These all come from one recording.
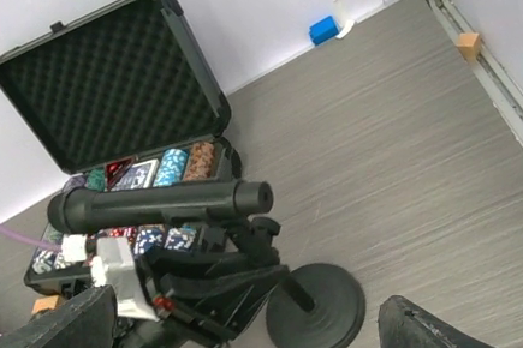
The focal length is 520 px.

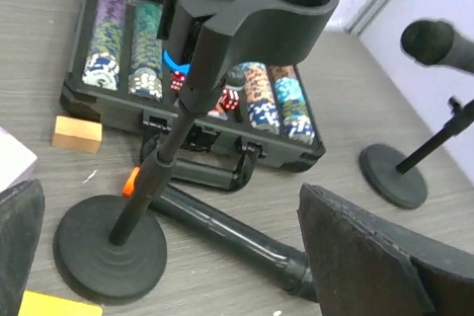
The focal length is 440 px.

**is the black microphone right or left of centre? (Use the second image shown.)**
Right.

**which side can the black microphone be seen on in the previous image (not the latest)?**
Left.

